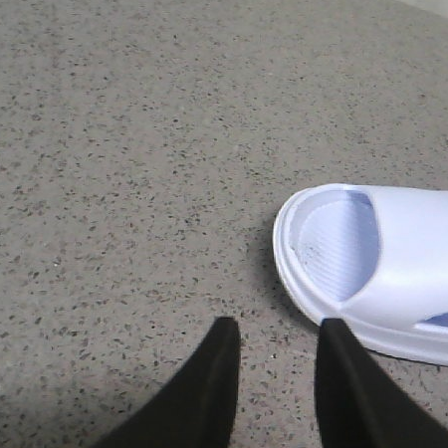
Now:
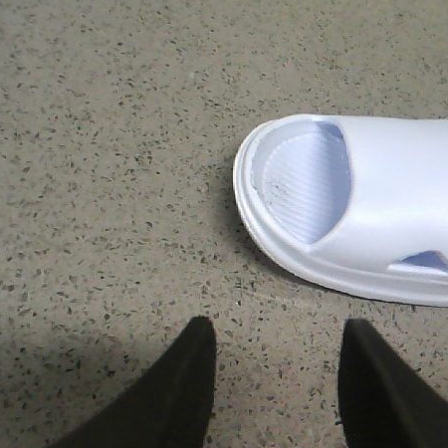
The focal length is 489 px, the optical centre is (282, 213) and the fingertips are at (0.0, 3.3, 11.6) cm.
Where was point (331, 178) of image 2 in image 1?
[360, 242]
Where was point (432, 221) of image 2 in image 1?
out of view
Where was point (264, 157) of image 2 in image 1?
[301, 221]
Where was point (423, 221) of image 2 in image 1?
[446, 283]
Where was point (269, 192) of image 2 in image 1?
[304, 253]
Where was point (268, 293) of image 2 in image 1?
[301, 347]
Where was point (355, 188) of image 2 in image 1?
[383, 251]
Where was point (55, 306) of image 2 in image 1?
[111, 351]
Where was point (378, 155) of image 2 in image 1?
[404, 222]
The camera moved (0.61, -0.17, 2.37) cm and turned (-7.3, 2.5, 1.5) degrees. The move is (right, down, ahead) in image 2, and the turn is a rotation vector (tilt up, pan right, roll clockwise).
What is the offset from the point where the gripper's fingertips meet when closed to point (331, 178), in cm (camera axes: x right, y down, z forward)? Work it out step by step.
Match in image 1: (360, 242)
Lens distortion: small
Without the rotation = (360, 242) rotated by (7.3, -2.5, -1.5) degrees = (338, 178)
Disparity in x = 338 - 331 = 7 px, too small to triangulate
Estimated depth ≈ 23.3 cm
Right of the camera = (x - centre x) × depth / focal length = (331 - 282) × 23.3 / 489 = 2.3 cm
Down from the camera = (y - centre y) × depth / focal length = (178 - 213) × 23.3 / 489 = -1.7 cm
Offset = (right, down, depth) - fingertips = (2.3, -1.7, 23.3) - (0.0, 3.3, 11.6) = (2.3, -5.0, 11.7) cm
Between the fingers? no
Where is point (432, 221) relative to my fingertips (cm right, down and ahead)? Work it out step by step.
Match in image 1: out of view, so can't triangulate
Estimated depth ≈ 21.1 cm
Right of the camera = (x - centre x) × depth / focal length = (432 - 282) × 21.1 / 489 = 6.5 cm
Down from the camera = (y - centre y) × depth / focal length = (221 - 213) × 21.1 / 489 = 0.3 cm
Offset = (right, down, depth) - fingertips = (6.5, 0.3, 21.1) - (0.0, 3.3, 11.6) = (6.5, -3.0, 9.5) cm
Between the fingers? no
